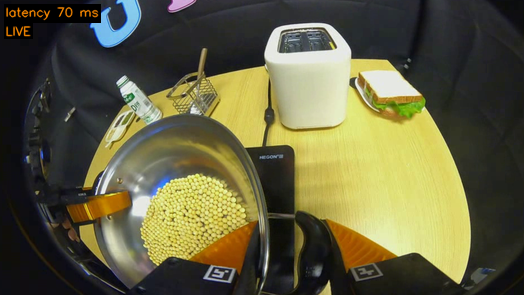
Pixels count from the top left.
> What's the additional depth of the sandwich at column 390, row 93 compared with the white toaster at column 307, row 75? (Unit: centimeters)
About 3.3cm.
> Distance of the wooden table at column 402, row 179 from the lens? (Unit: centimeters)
About 21.1cm.
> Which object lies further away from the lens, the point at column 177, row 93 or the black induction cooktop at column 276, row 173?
The point at column 177, row 93.
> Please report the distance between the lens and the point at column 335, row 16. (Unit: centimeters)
About 42.5cm.
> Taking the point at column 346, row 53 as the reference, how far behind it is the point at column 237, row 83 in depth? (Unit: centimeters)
About 32.1cm.
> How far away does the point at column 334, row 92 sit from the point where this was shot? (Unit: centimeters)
About 23.5cm.
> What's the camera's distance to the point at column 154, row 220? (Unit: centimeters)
About 21.1cm.
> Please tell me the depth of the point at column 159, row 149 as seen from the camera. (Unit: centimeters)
About 23.0cm.
